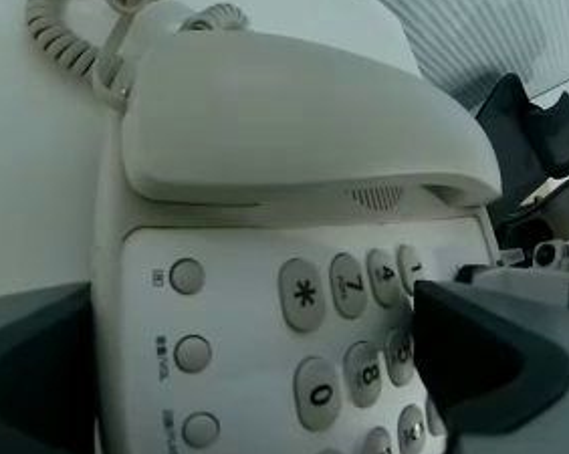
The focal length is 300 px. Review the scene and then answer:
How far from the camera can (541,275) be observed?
125mm

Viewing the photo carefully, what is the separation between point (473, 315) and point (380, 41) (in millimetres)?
357

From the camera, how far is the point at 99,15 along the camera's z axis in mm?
115

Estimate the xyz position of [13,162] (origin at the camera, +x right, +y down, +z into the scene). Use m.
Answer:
(-0.105, -0.019, 0.092)

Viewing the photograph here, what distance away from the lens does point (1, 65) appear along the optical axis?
0.282 feet

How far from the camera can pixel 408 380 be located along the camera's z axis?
0.423 feet

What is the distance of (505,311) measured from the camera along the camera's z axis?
0.09m

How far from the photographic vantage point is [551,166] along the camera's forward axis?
0.91 metres

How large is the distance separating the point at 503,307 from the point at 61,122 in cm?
17.8

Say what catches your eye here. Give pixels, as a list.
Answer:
- telephone [253,319]

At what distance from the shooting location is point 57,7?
9.9 centimetres

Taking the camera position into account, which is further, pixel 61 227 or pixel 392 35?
pixel 392 35

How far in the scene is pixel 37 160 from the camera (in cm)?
9.8

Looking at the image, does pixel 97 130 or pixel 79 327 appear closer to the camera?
pixel 79 327

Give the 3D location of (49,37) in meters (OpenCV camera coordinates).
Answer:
(-0.101, -0.074, 0.091)

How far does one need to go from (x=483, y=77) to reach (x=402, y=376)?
0.93 metres

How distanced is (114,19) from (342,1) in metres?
0.27

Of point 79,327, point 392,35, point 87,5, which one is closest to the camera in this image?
point 79,327
